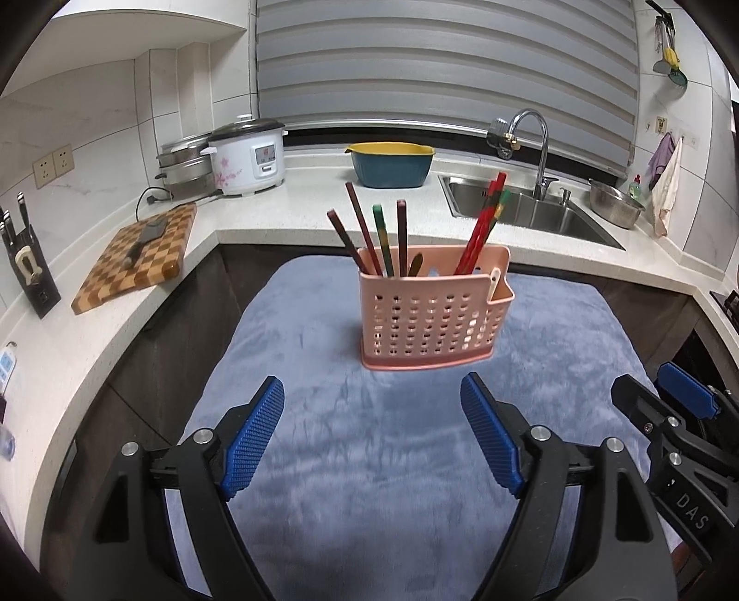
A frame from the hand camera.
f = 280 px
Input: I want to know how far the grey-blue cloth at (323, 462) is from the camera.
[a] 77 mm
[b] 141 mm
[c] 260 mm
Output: c
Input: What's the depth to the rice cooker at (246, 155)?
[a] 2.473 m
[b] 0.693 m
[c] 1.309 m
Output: b
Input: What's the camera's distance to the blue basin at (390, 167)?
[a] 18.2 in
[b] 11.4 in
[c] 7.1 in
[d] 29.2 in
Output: d
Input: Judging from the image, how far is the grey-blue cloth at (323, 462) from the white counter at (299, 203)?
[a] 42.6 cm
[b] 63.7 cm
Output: b
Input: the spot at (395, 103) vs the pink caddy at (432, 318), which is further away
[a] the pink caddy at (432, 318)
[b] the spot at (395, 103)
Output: b
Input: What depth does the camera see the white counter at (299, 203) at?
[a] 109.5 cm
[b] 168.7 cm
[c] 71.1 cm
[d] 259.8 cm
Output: c
